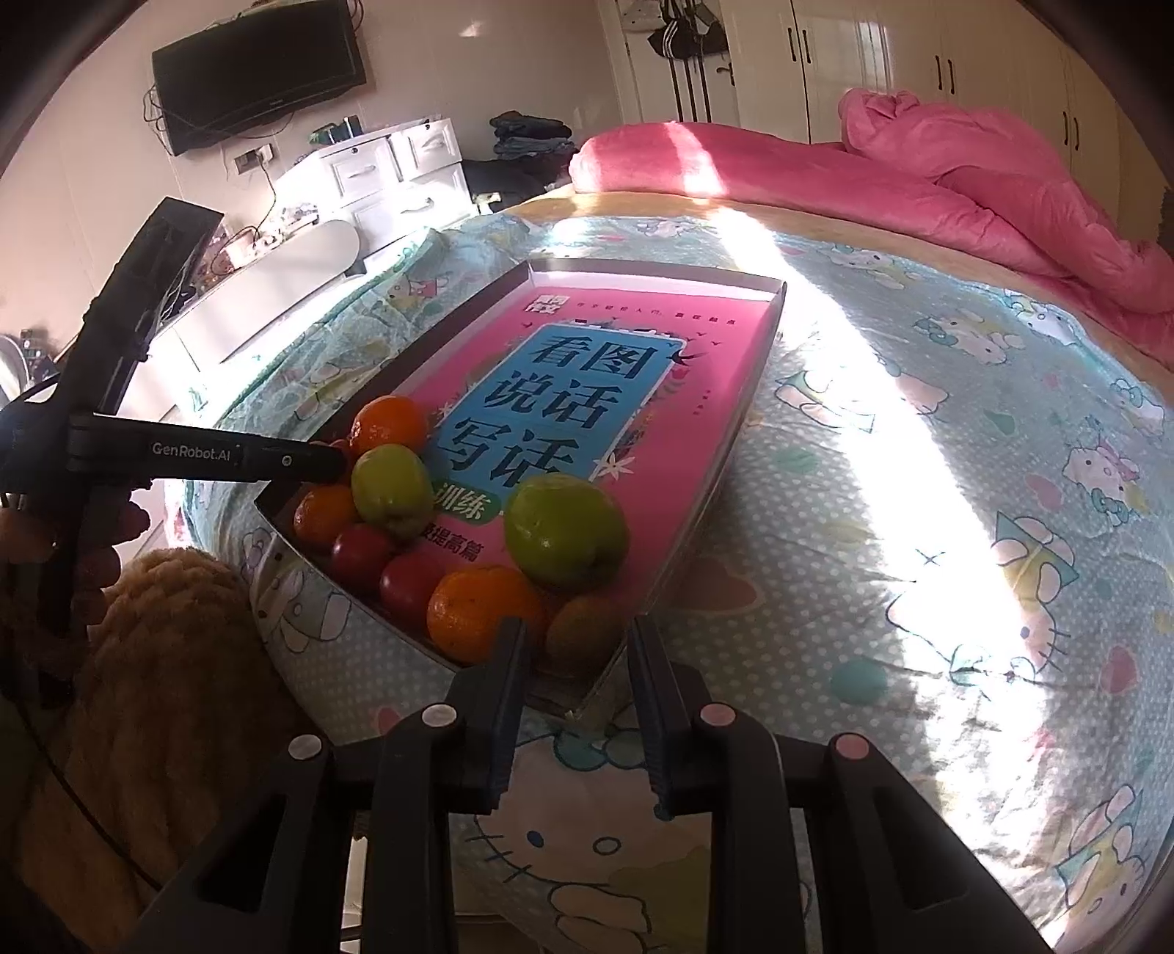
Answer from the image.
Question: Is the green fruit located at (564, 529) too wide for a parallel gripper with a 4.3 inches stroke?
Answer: no

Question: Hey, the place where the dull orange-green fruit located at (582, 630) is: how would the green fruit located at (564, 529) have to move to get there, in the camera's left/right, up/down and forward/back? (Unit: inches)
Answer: right: 0.2 / down: 1.2 / back: 0.4

